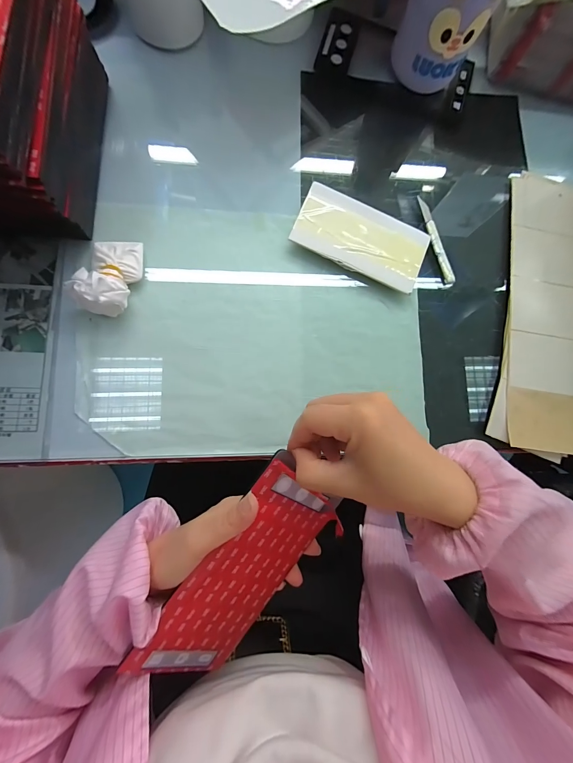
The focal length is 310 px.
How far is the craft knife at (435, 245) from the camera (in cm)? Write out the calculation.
Edge pixels: (420, 196), (450, 286)
Real span across the view ≈ 11.3 cm
Span in pixels = sqrt((450 - 420)^2 + (286 - 196)^2) = 95 px
Depth = focal length * real span / span in pixels = 310 * 11.3 / 95 = 36.9 cm
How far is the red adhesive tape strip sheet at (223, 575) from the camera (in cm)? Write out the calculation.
Edge pixels: (287, 450), (121, 675)
Real span across the view ≈ 23.2 cm
Span in pixels = sqrt((287 - 121)^2 + (675 - 450)^2) = 280 px
Depth = focal length * real span / span in pixels = 310 * 23.2 / 280 = 25.7 cm
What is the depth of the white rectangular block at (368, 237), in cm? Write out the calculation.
Edge pixels: (300, 209), (421, 266)
Real span across the view ≈ 15.3 cm
Span in pixels = sqrt((421 - 300)^2 + (266 - 209)^2) = 134 px
Depth = focal length * real span / span in pixels = 310 * 15.3 / 134 = 35.4 cm
